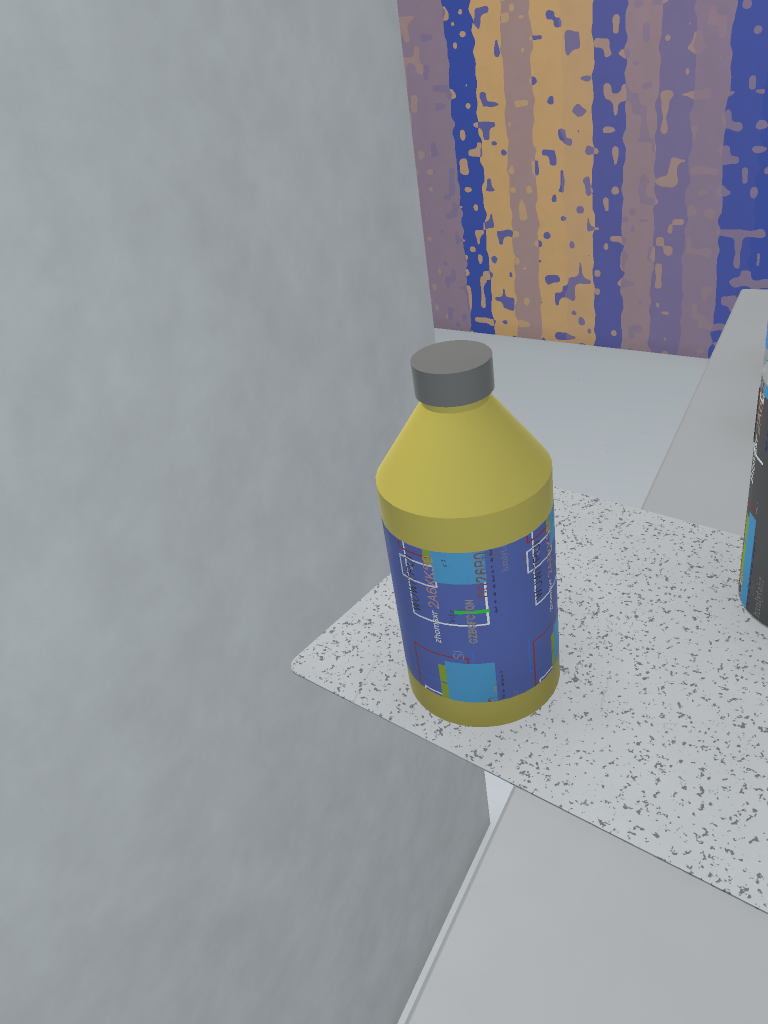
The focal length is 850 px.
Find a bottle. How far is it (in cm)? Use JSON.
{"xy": [471, 545], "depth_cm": 31.3}
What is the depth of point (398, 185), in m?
0.803
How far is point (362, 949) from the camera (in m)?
1.001
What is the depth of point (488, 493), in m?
0.307
